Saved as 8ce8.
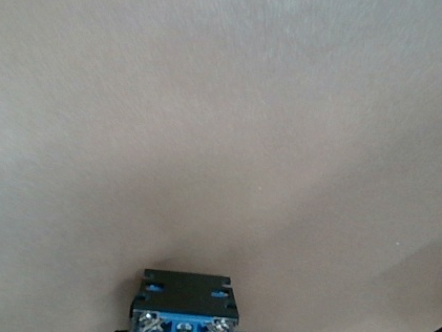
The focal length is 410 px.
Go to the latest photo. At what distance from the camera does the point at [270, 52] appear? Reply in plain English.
Approximately 0.143 m.
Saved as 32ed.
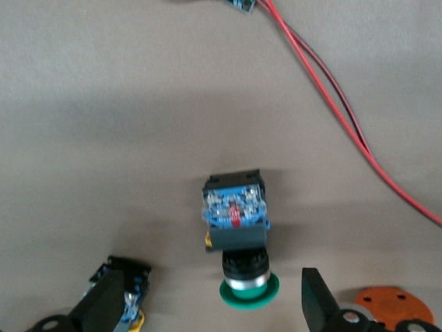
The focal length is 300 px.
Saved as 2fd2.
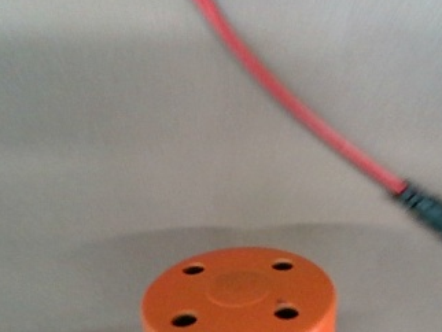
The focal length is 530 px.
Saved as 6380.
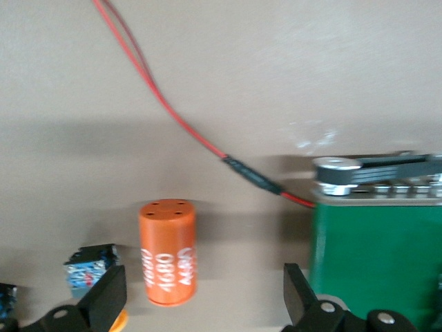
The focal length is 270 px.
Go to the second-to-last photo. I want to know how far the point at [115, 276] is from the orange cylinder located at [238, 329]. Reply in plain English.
I get 0.076 m.
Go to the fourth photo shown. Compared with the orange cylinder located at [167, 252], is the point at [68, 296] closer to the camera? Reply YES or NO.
NO
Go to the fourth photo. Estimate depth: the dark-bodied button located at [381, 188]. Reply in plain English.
0.184 m from the camera.
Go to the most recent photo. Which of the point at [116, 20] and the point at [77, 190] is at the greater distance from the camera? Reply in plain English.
Looks like the point at [77, 190].
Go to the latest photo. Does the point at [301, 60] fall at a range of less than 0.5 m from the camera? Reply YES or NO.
YES
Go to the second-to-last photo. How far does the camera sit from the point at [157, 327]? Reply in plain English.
I'd estimate 0.115 m.
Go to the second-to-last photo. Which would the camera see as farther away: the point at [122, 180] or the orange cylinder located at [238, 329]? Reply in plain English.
Looks like the point at [122, 180].
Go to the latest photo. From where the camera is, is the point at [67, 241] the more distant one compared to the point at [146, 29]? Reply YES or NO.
YES
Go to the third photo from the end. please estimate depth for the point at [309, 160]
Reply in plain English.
0.184 m.
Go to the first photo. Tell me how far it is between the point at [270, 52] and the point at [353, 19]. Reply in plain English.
Roughly 0.031 m.
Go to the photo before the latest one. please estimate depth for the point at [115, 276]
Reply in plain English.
Maybe 0.177 m.
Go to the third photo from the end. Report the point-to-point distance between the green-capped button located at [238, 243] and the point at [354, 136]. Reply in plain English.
I get 0.093 m.
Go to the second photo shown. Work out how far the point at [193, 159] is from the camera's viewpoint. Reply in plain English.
0.192 m from the camera.
